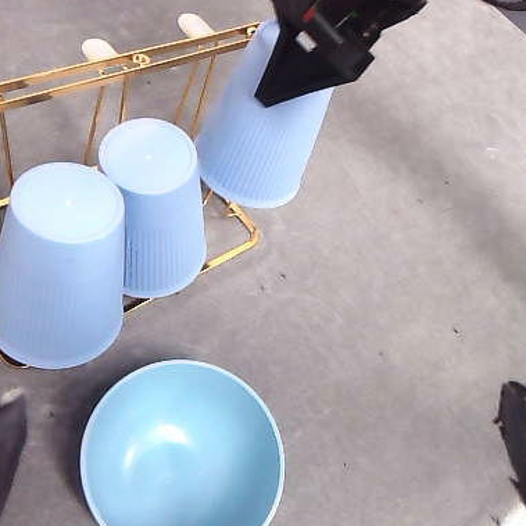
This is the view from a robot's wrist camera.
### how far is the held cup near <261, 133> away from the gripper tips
about 12.0 inches

